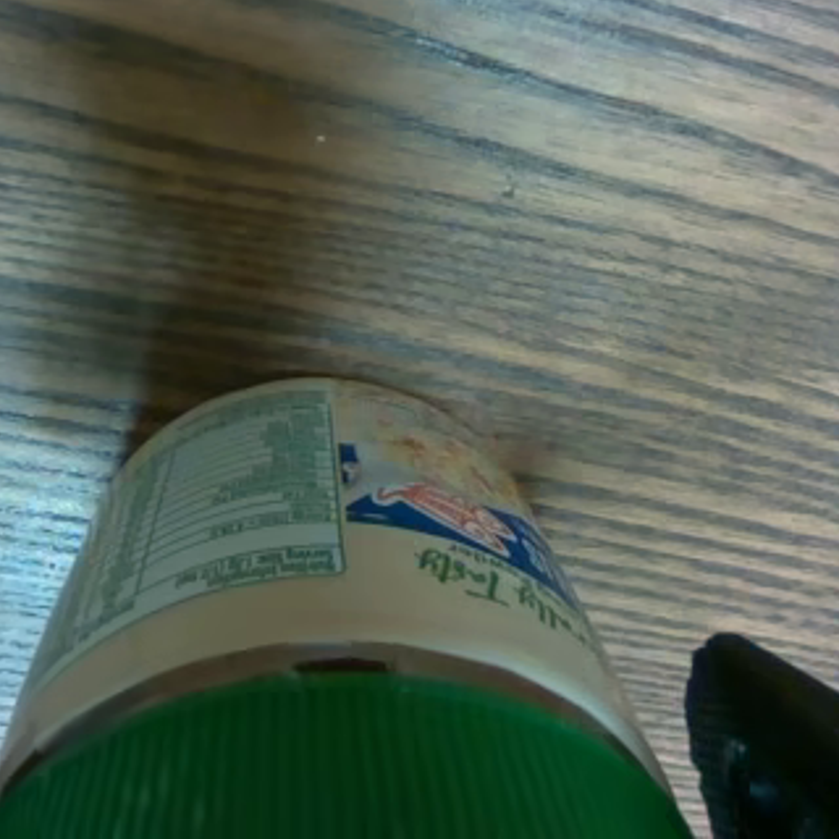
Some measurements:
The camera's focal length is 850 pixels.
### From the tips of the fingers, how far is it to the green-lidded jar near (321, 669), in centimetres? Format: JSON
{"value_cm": 3.4}

